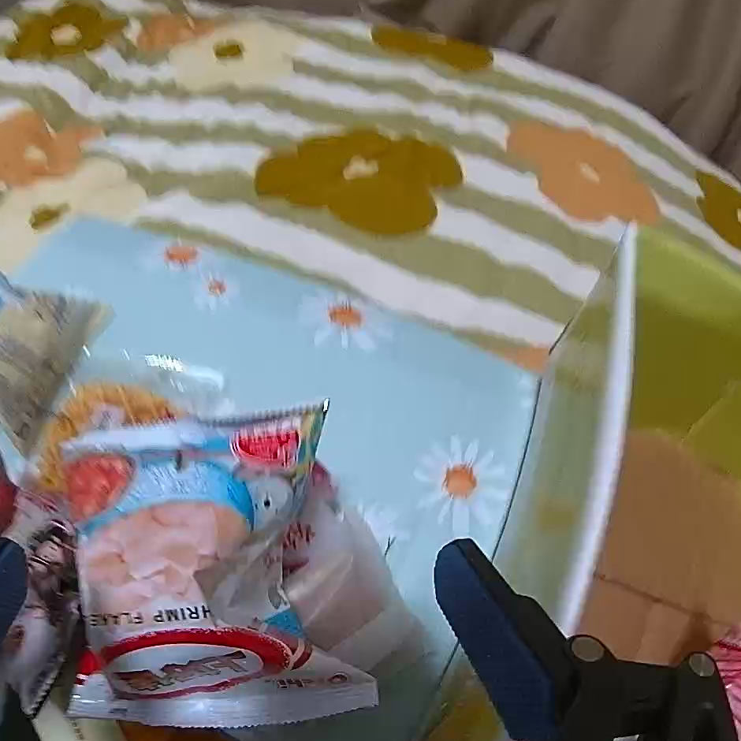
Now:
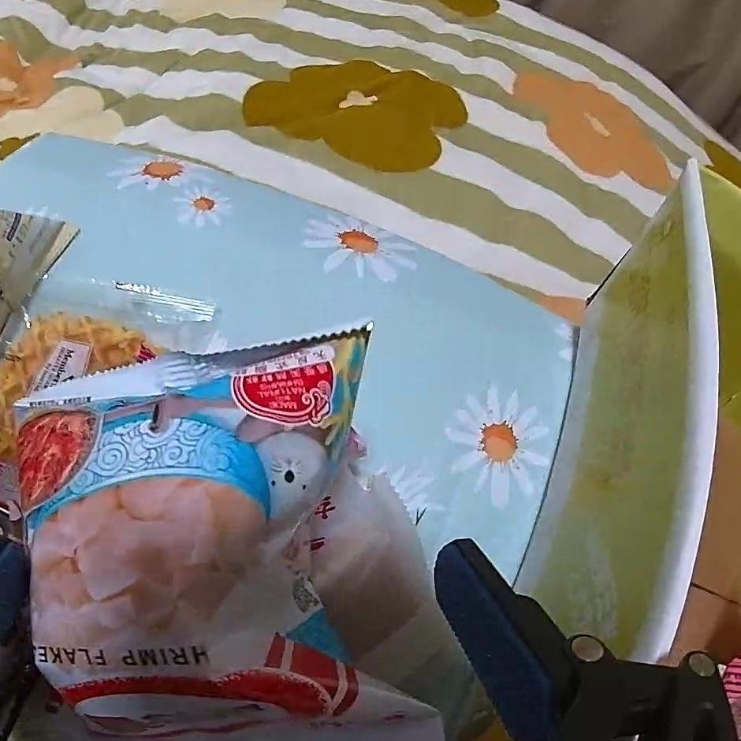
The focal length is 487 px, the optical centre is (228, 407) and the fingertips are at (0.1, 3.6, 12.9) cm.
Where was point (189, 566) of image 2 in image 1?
[201, 555]
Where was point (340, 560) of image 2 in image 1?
[318, 573]
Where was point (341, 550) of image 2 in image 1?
[318, 566]
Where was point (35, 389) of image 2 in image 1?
[78, 437]
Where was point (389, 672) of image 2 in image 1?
[358, 662]
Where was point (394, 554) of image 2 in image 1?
[360, 570]
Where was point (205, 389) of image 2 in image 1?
[211, 443]
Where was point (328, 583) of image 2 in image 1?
[308, 590]
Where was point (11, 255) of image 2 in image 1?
[58, 333]
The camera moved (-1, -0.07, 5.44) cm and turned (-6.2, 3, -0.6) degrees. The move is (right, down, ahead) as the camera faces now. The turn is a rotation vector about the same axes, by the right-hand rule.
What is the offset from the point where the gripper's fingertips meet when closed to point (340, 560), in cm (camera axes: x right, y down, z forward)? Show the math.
Match in image 1: (318, 573)
Lens distortion: small
With the camera's turn undone = (318, 573) rotated by (6.2, -3, 0.6) degrees = (288, 516)
Shift in x = 288 − 340 = -52 px
Pixels from centre = 288 − 228 = 60 px
Depth = (focal length × move right − pixels from centre × move ahead) ÷ shift = (487 × (-1) − 60 × 5.44) ÷ (-52) = (-487 − 326.4) ÷ (-52) = -813.4 ÷ (-52) = 15.6 cm
Right of the camera ≈ 3.8 cm
Down from the camera ≈ 5.2 cm
From the fingertips = (right, down, depth) − fingertips = (3.8, 5.2, 15.6) − (0.1, 3.6, 12.9) = (3.7, 1.6, 2.7) cm
Would closing now pinch that exact spot? no
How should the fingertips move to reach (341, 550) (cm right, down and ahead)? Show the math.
Match in image 1: (318, 566)
Lens distortion: small
With the camera's turn undone = (318, 566) rotated by (6.2, -3, 0.6) degrees = (288, 509)
Shift in x = 288 − 341 = -53 px
Pixels from centre = 288 − 228 = 60 px
Depth = (focal length × move right − pixels from centre × move ahead) ÷ shift = (487 × (-1) − 60 × 5.44) ÷ (-53) = (-487 − 326.4) ÷ (-53) = -813.4 ÷ (-53) = 15.3 cm
Right of the camera ≈ 3.7 cm
Down from the camera ≈ 4.7 cm
From the fingertips = (right, down, depth) − fingertips = (3.7, 4.7, 15.3) − (0.1, 3.6, 12.9) = (3.6, 1.1, 2.4) cm
Would closing now pinch that exact spot? no
